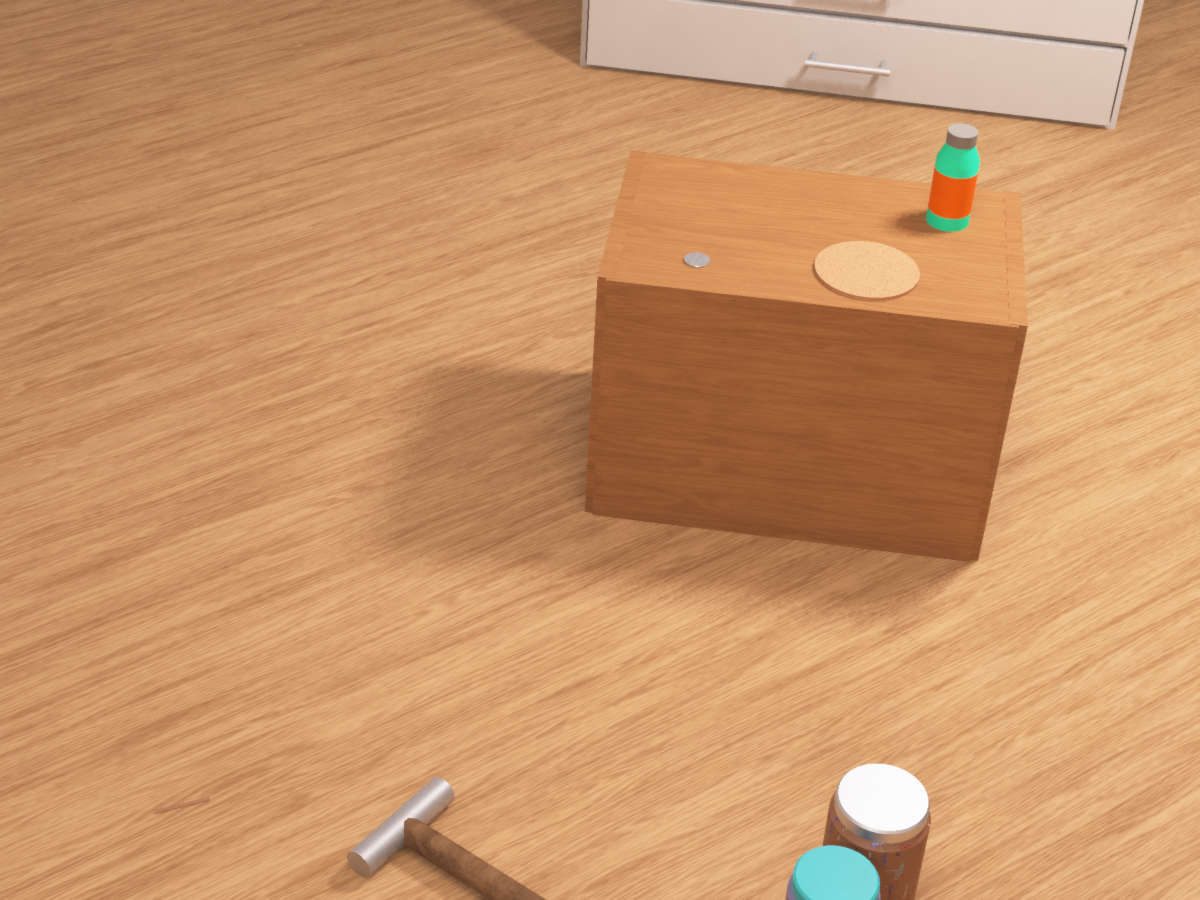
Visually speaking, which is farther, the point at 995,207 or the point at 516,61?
the point at 516,61

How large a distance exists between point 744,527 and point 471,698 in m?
0.372

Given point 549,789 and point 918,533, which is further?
point 918,533

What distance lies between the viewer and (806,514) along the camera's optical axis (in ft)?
6.767

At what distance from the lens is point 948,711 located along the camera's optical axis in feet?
6.218

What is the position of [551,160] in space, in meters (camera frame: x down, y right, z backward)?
(-0.388, -0.065, -2.693)

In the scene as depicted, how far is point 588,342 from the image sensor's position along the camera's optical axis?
7.727 ft

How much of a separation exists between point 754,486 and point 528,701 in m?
0.345

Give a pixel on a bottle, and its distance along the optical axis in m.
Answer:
(954, 180), 1.991 m

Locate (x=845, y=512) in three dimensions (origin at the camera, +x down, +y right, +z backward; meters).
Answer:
(0.064, 0.251, -2.054)

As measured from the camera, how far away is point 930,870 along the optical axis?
173.9 cm

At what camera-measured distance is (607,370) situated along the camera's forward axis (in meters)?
1.989

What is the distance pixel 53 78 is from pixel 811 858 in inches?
69.13

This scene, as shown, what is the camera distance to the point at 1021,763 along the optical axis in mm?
1846

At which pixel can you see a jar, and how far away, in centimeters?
[882,824], 160.6 centimeters

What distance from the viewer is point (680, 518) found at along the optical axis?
2089 millimetres

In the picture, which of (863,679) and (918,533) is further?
(918,533)

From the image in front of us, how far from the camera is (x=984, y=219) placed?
2.049 metres

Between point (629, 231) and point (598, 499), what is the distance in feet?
0.936
